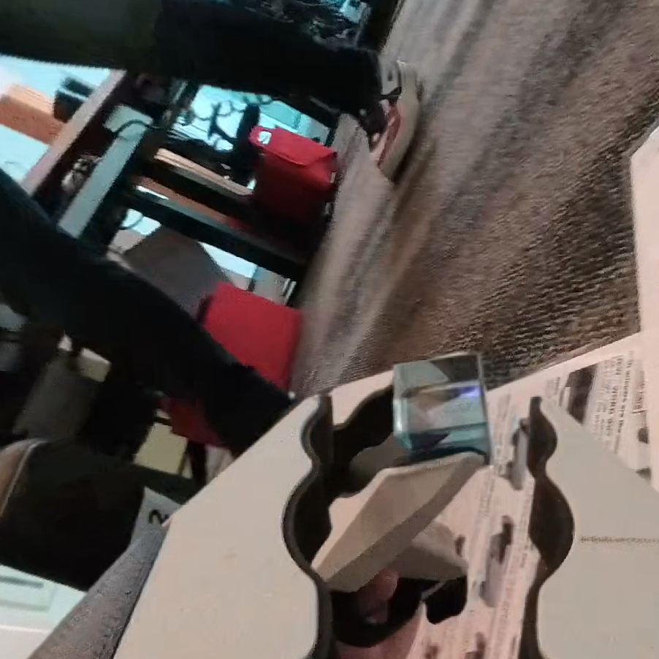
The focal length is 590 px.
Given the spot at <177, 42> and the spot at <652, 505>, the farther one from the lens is the spot at <177, 42>.
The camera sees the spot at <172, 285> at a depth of 2.6 meters.
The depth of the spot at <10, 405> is 1.6 meters.
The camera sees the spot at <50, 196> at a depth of 1.7 meters.
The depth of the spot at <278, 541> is 0.1 meters.
